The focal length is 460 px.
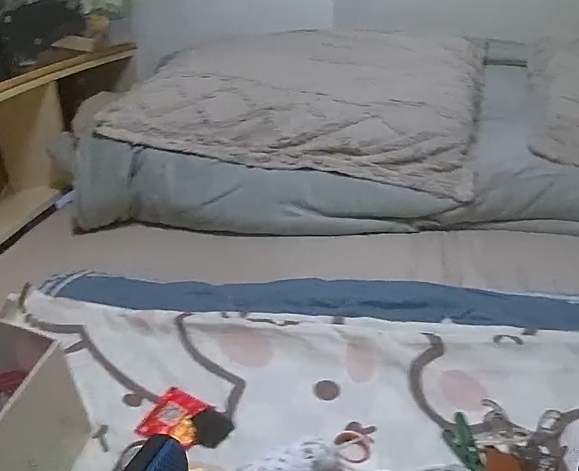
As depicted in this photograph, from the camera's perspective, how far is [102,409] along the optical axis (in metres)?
0.435

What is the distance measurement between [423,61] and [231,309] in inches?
24.05

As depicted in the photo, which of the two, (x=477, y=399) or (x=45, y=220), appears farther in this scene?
(x=45, y=220)

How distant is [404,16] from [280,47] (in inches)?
11.85

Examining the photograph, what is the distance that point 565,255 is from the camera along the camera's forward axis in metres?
0.596

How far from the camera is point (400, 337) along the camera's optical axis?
0.432 m

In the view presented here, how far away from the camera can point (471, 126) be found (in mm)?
736

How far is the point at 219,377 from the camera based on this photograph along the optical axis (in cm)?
44.9

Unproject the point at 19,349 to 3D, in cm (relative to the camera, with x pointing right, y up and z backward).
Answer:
(-27.7, -9.9, -40.2)

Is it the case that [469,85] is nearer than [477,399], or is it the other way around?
[477,399]

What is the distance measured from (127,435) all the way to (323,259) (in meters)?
0.370

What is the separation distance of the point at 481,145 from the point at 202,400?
59.5 centimetres

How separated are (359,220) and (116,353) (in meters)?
0.414

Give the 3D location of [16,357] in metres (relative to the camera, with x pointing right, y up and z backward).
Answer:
(-0.289, -0.110, -0.409)

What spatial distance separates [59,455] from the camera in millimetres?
360

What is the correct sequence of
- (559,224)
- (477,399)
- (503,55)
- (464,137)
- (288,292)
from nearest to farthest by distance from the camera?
(477,399), (288,292), (559,224), (464,137), (503,55)

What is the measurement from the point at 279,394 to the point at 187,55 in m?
0.812

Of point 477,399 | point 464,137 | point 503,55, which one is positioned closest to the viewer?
point 477,399

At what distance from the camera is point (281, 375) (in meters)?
0.437

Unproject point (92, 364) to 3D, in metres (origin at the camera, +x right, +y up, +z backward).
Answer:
(-0.232, -0.137, -0.489)

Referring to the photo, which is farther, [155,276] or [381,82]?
[381,82]

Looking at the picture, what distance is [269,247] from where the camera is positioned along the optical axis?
719mm

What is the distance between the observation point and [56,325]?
0.541m
